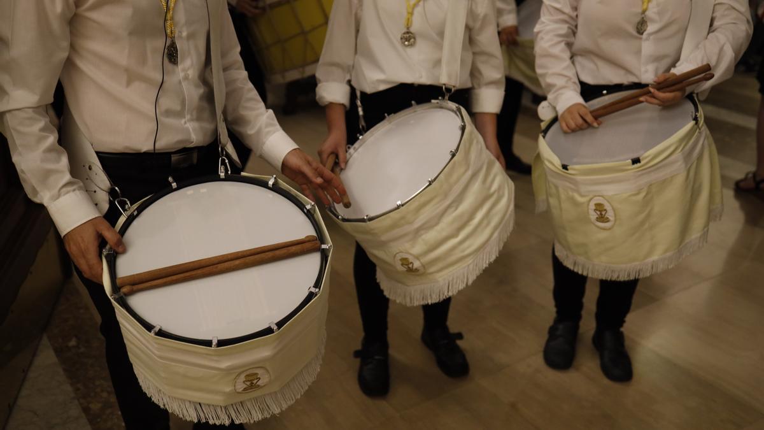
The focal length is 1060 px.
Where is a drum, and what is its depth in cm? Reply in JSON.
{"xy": [229, 311], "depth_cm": 189.8}
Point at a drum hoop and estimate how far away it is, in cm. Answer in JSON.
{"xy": [229, 339], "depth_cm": 184.6}
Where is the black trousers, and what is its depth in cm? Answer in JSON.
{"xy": [361, 261], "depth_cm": 274.7}
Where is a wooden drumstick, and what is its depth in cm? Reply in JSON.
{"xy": [226, 267], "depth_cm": 193.5}
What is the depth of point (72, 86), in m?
1.993
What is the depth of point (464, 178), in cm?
228.4
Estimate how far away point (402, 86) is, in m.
2.548
